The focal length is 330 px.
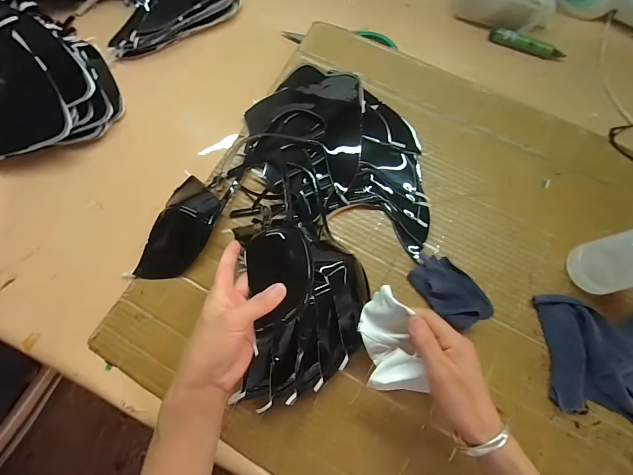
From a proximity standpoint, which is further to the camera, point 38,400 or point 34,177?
point 38,400

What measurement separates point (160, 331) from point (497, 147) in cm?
53.2

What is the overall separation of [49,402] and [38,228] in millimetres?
967

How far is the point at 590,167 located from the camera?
0.47 meters

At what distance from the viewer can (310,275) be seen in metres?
0.37

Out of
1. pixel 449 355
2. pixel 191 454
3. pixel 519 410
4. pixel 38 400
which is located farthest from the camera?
pixel 38 400

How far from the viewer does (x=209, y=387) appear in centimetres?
28.4

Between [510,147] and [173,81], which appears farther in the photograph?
[173,81]

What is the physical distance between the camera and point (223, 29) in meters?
0.58

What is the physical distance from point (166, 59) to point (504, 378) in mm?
690

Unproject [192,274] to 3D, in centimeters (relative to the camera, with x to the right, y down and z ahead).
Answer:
(-16.6, 4.9, 44.9)

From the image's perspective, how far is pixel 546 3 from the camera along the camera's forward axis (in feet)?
1.78

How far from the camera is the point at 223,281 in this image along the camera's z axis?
33.5cm

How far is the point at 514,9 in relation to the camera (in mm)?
525

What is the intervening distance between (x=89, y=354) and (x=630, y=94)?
84.5cm

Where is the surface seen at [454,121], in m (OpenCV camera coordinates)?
(0.209, -0.176, 0.506)

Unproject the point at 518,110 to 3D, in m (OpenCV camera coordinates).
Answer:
(0.307, -0.193, 0.507)

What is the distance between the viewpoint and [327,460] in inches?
14.85

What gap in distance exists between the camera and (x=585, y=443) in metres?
0.38

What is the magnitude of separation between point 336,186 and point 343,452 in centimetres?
32.2

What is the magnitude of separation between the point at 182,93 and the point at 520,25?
561mm

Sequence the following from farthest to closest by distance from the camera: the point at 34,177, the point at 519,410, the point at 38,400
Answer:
1. the point at 38,400
2. the point at 34,177
3. the point at 519,410

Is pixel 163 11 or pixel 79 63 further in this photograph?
pixel 163 11
